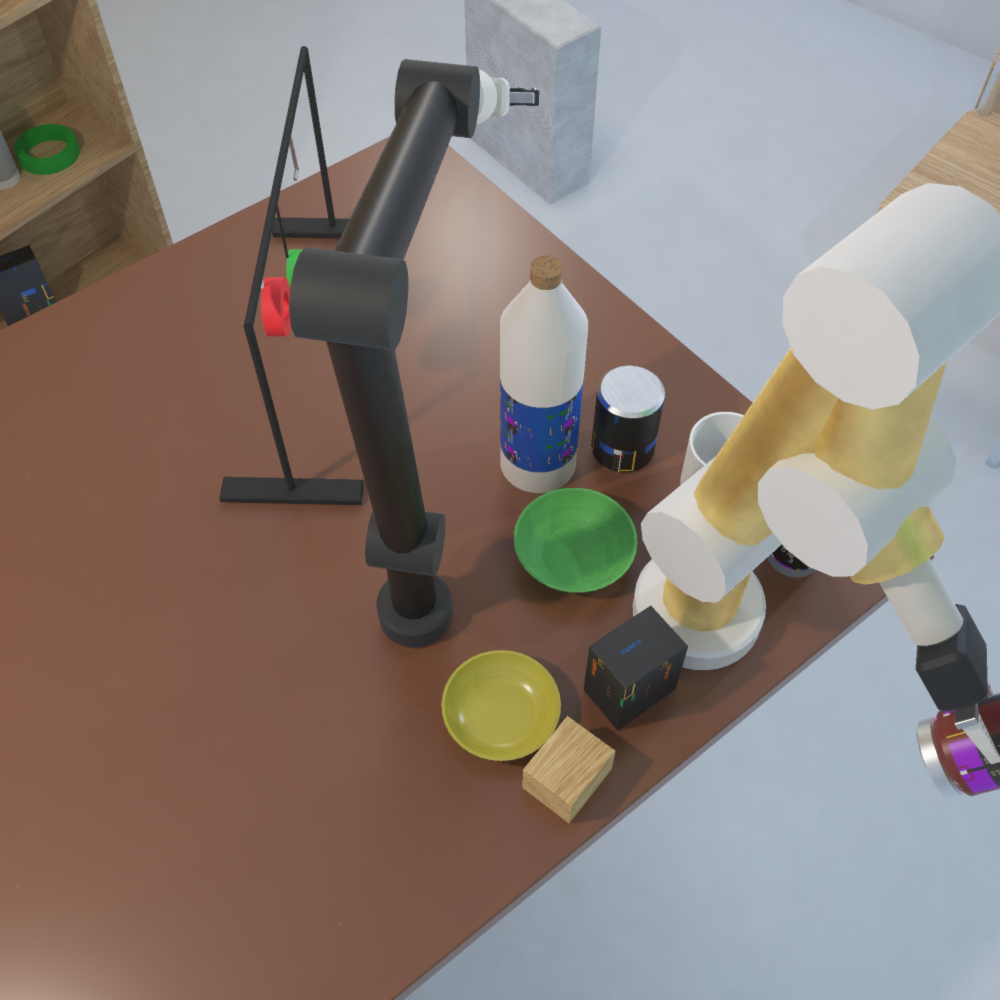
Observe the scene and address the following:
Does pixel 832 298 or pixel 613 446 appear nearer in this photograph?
pixel 832 298

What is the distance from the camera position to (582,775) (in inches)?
42.32

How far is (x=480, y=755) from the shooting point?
1.11 metres

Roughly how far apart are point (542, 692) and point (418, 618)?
0.15 metres

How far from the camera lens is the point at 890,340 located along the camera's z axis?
70.1 cm

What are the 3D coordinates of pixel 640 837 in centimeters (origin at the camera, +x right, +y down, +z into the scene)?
(23.8, 57.2, 195.3)

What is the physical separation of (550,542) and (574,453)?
105mm

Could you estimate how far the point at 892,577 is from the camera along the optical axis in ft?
2.90

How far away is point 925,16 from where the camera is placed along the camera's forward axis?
319.0 centimetres

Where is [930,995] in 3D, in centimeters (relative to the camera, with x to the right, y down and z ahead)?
(67.7, 77.9, 181.1)

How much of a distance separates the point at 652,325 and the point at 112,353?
0.68 m

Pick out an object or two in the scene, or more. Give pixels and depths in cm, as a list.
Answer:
- block (568, 769): 107.8 cm
- can (627, 418): 124.1 cm

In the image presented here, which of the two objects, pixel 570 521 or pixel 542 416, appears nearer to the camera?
pixel 542 416

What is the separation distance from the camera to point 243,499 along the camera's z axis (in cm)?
129.9

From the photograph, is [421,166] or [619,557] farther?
[619,557]

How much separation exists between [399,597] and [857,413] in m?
0.52

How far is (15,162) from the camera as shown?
6.444 ft

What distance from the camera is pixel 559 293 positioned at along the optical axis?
43.20 inches
